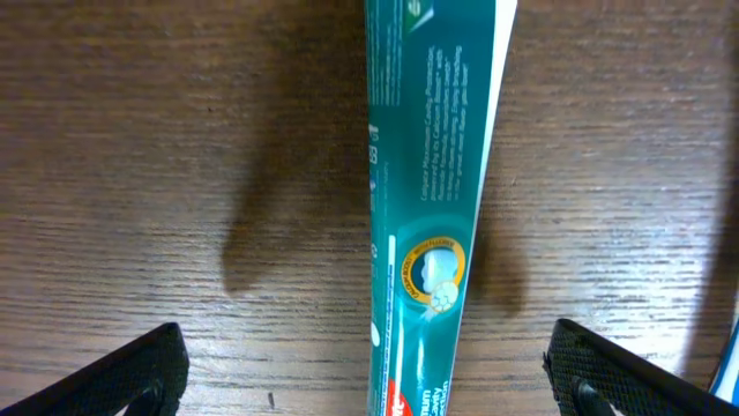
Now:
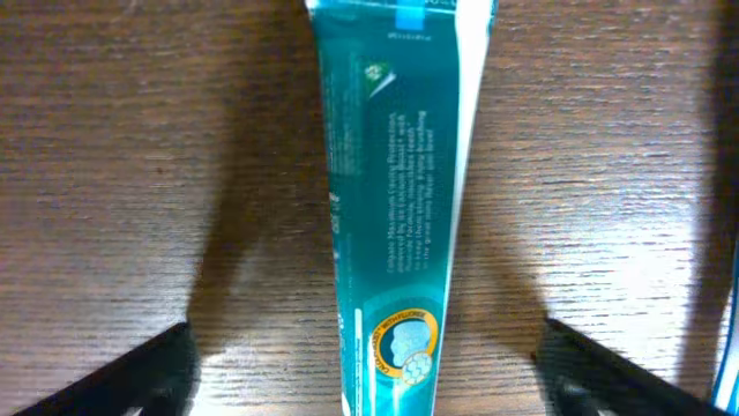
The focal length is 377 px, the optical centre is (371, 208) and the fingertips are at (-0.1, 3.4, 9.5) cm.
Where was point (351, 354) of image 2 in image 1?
[383, 281]
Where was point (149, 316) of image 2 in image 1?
[193, 250]
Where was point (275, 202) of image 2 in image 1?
[314, 142]
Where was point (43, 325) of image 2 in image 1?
[99, 256]
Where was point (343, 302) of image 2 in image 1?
[378, 230]
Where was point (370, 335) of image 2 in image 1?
[402, 261]
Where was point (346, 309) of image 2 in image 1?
[381, 237]
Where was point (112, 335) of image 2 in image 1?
[160, 268]
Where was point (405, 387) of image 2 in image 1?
[433, 314]
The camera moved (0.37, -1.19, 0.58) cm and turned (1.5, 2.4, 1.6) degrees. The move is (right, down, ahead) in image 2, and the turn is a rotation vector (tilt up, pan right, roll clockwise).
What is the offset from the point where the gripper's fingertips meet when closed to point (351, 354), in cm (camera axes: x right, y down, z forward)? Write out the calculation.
Same point in image 1: (383, 281)
Lens distortion: small
Corrected for the turn = (383, 281) rotated by (-1.5, -2.4, -1.6) degrees = (369, 291)
Shift in y = 291 - 354 = -63 px
Pixels from centre = 291 - 208 = 83 px
Depth = (focal length * move down - pixels from centre * move ahead) / shift = (377 * (-1.19) - 83 * 0.58) / (-63) = (-448.63 - 48.14) / (-63) = -496.77 / (-63) = 7.9 cm
Right of the camera = (x - centre x) * depth / focal length = (351 - 371) * 7.9 / 377 = -0.4 cm
Down from the camera = (y - centre y) * depth / focal length = (354 - 208) * 7.9 / 377 = 3.1 cm
Offset = (right, down, depth) - fingertips = (-0.4, 3.1, 7.9) - (-0.1, 3.4, 9.5) = (-0.3, -0.3, -1.6) cm
Between the fingers? yes
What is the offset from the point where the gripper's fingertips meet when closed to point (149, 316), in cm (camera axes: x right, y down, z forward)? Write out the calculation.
Same point in image 1: (193, 250)
Lens distortion: small
Corrected for the turn = (193, 250) rotated by (-1.5, -2.4, -1.6) degrees = (174, 266)
Shift in y = 266 - 316 = -50 px
Pixels from centre = 266 - 208 = 58 px
Depth = (focal length * move down - pixels from centre * move ahead) / shift = (377 * (-1.19) - 58 * 0.58) / (-50) = (-448.63 - 33.64) / (-50) = -482.27 / (-50) = 9.6 cm
Right of the camera = (x - centre x) * depth / focal length = (149 - 371) * 9.6 / 377 = -5.7 cm
Down from the camera = (y - centre y) * depth / focal length = (316 - 208) * 9.6 / 377 = 2.8 cm
Offset = (right, down, depth) - fingertips = (-5.7, 2.8, 9.6) - (-0.1, 3.4, 9.5) = (-5.6, -0.6, 0.1) cm
Between the fingers? no
